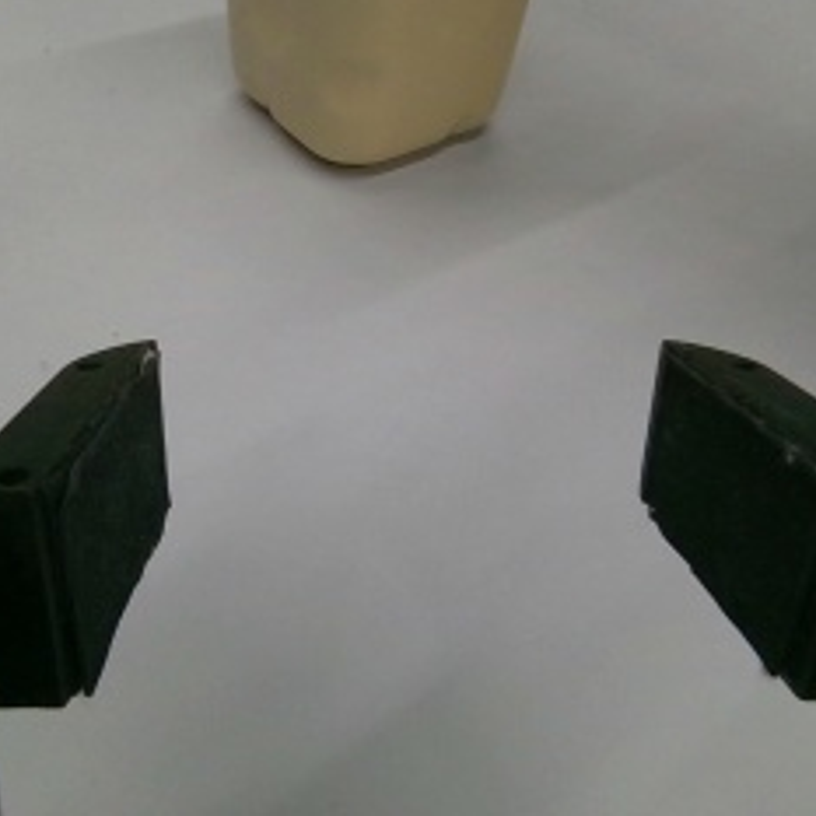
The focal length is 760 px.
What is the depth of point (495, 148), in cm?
28.7
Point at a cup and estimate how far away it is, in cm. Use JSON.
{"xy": [379, 64], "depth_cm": 23.3}
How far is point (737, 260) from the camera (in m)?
0.259
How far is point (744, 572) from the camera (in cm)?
8.5
